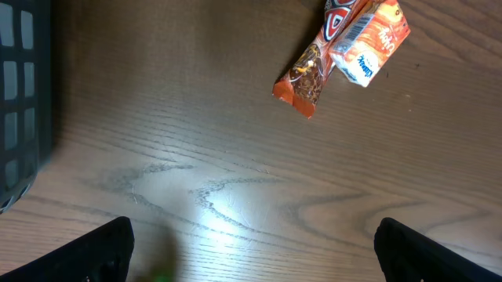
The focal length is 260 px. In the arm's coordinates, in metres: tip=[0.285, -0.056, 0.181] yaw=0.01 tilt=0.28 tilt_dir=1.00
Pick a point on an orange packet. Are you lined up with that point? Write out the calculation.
Orange packet: pixel (369, 41)
Going straight down, the gripper lands at: (224, 134)
Error right in the image ≈ 0.132 m
Error up in the image ≈ 0.093 m
Image right, in the arm's axes = (cos(yaw), sin(yaw)) = (cos(0.01), sin(0.01)) = (1.000, 0.010)
Image up, in the arm's axes = (-sin(yaw), cos(yaw)) = (-0.010, 1.000)
Move = error right × image right + error up × image up = 0.132 × (1.000, 0.010) + 0.093 × (-0.010, 1.000) = (0.131, 0.094) m
Goal = tip + move = (0.285, -0.056) + (0.131, 0.094) = (0.416, 0.038) m
Length of the move = √(0.131² + 0.094²) = 0.161 m
Lined up (within 0.02 m)? 0.161 ≥ 0.02, so no
